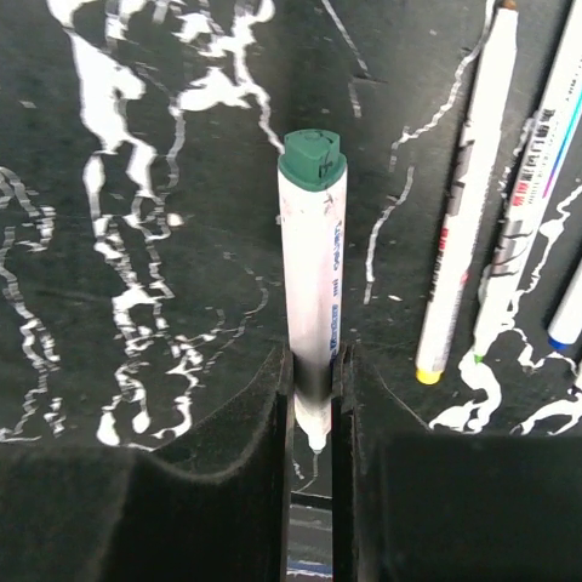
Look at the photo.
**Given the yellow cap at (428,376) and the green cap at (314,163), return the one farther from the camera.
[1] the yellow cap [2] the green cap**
[1]

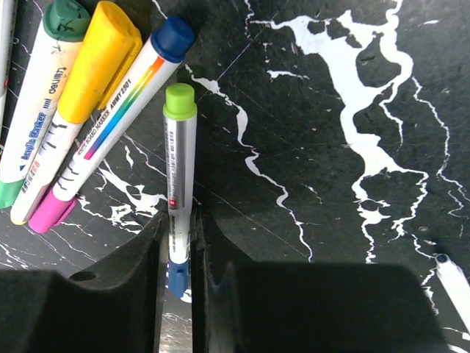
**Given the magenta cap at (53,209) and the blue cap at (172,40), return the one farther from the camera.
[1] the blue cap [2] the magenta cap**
[2]

